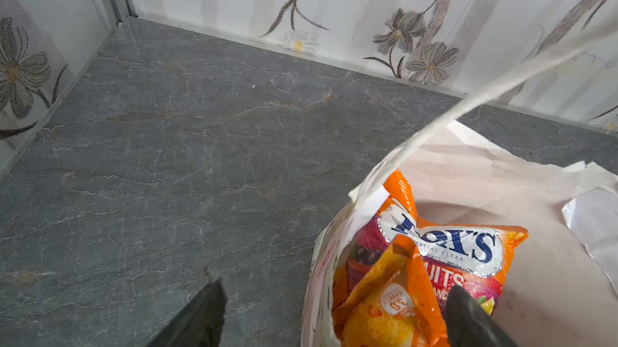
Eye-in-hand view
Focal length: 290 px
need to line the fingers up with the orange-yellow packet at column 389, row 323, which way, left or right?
Measured against the claw, the orange-yellow packet at column 389, row 323 lies right.
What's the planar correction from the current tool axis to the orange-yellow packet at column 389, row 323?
The alignment correction needed for the orange-yellow packet at column 389, row 323 in the end effector's frame is 2.7 cm to the right and 5.1 cm down.
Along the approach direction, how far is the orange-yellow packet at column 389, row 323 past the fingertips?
Moving straight along its axis, the tool tip reaches the level of the orange-yellow packet at column 389, row 323 after 2.3 cm.
